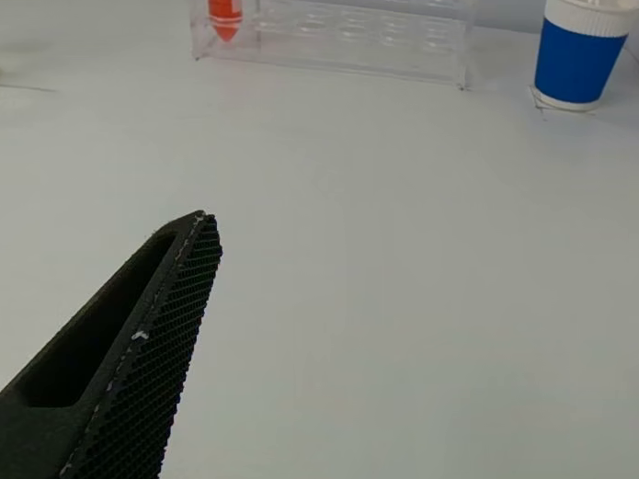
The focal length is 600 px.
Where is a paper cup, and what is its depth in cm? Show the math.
Pixel: (587, 27)
Opposite edges: (578, 110), (594, 3)
Apparent size = sqrt((594 - 578)**2 + (110 - 3)**2) = 108 px
True size ~ 8.8 cm
Depth = focal length * true size / apparent size = 600 * 8.8 / 108 = 48.9 cm
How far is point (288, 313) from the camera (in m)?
0.292
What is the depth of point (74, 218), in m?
0.329
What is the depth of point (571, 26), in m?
0.463
